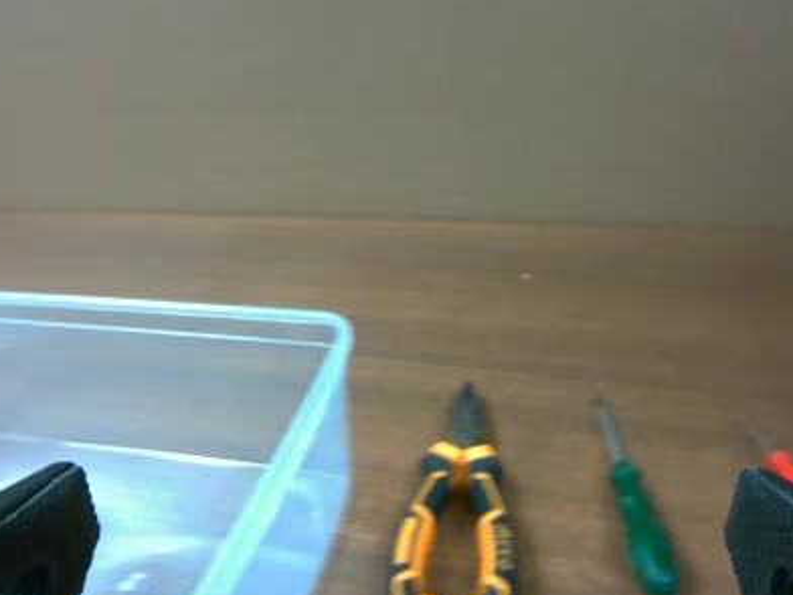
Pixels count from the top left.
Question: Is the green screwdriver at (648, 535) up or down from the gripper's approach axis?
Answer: down

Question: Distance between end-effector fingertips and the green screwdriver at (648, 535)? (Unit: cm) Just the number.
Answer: 23.2

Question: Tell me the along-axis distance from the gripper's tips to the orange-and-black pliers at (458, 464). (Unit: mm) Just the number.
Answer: 186

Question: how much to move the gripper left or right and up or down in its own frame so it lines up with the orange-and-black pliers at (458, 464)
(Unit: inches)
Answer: right 0.8 / down 6.3

